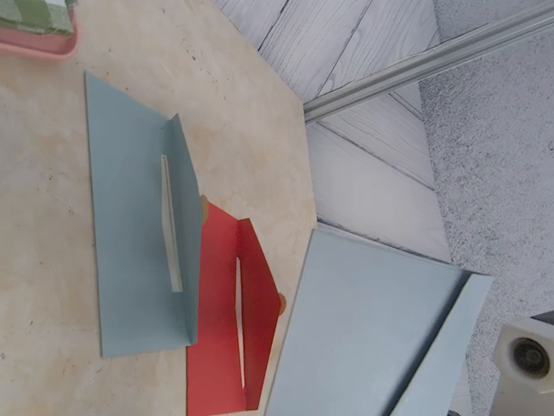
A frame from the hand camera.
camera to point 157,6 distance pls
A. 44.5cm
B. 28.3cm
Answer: A. 44.5cm
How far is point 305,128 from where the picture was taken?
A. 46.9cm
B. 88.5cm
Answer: B. 88.5cm
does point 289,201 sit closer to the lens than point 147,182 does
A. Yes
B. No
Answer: B. No
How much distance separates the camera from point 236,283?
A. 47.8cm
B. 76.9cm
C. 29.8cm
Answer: A. 47.8cm
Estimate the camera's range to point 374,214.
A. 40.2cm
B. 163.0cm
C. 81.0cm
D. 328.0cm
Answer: C. 81.0cm
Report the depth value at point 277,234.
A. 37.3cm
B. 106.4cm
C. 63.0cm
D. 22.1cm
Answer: C. 63.0cm
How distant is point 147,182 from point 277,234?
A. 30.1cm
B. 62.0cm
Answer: A. 30.1cm
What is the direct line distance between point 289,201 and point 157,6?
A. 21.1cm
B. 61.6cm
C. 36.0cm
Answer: C. 36.0cm
